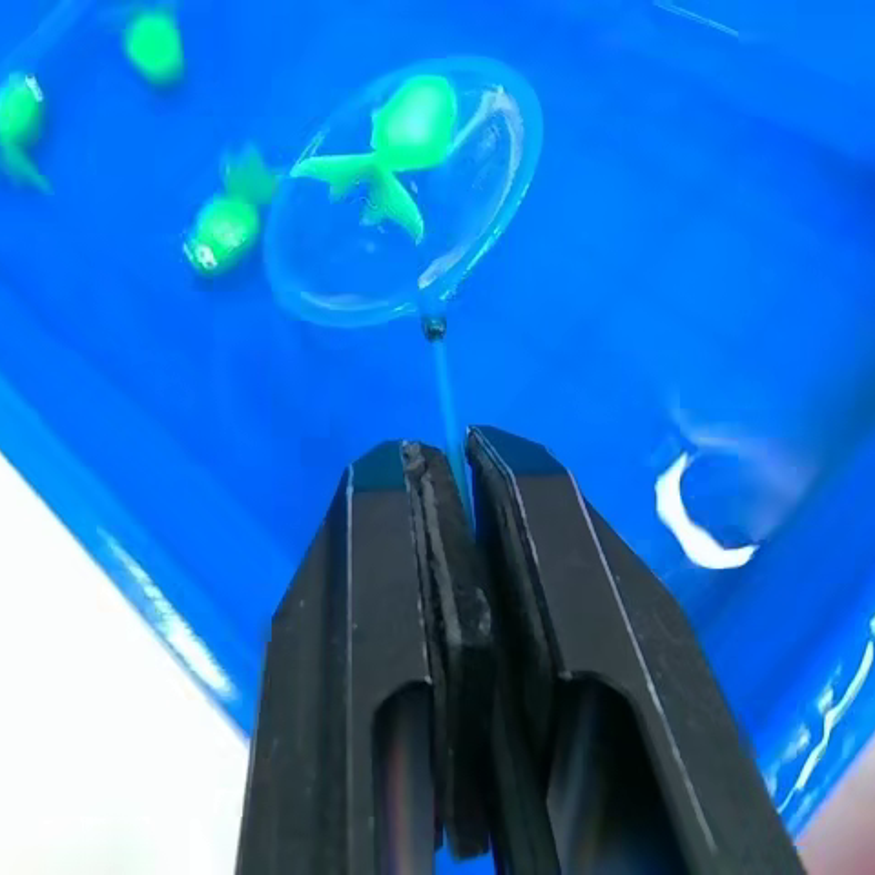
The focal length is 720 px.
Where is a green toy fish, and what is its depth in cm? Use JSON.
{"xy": [225, 232], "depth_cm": 19.8}
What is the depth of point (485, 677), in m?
0.06
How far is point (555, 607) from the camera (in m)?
0.06
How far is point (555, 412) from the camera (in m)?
0.18
